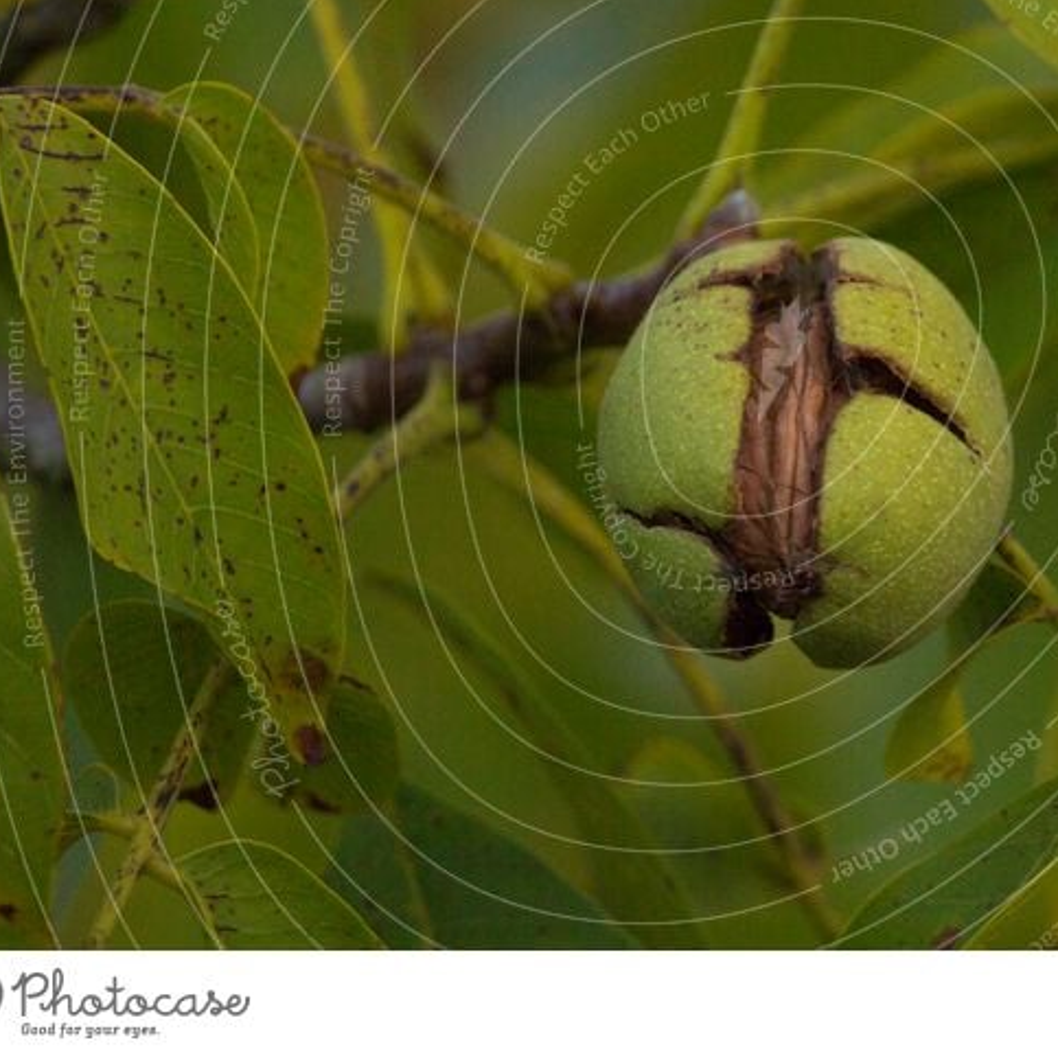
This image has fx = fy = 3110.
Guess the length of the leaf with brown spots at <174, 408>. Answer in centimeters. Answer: 8 centimeters
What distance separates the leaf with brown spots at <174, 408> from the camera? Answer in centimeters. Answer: 35 centimeters
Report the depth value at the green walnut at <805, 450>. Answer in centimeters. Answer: 33 centimeters
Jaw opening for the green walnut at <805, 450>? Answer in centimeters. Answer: 5 centimeters
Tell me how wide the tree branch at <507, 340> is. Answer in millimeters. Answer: 9 millimeters
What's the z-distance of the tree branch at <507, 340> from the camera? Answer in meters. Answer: 0.39 meters
